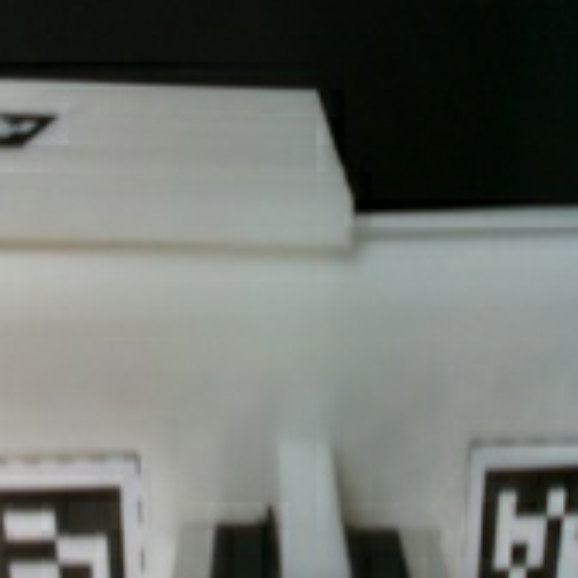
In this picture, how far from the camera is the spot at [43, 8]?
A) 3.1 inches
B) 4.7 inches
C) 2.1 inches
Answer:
B) 4.7 inches
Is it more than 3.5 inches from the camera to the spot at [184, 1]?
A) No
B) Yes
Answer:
B) Yes
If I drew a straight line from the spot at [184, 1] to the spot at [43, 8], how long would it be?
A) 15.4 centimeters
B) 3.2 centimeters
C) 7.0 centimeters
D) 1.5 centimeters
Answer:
B) 3.2 centimeters
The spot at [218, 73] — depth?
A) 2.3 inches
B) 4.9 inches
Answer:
B) 4.9 inches
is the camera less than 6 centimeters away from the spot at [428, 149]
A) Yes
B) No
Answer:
B) No
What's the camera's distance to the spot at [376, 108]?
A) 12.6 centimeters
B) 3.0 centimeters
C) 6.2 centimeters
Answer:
A) 12.6 centimeters
